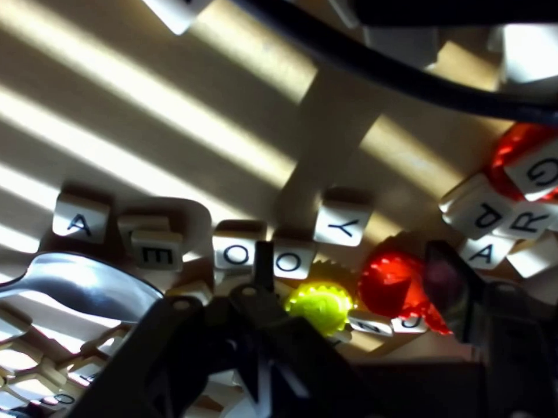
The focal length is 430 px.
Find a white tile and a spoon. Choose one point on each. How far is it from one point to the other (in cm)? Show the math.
White tile: at (81, 213), depth ≈ 15.7 cm
Spoon: at (81, 282), depth ≈ 17.2 cm
Offset in the image plane ≈ 2.9 cm
Depth offset = 17.2 - 15.7 = 1.5 cm
Straight-line distance = √(offset in the image plane² + depth offset²) = √(2.9² + 1.5²) = 3.3 cm
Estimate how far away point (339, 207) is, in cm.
15.6
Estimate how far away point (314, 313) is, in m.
0.19
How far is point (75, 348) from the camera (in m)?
0.22
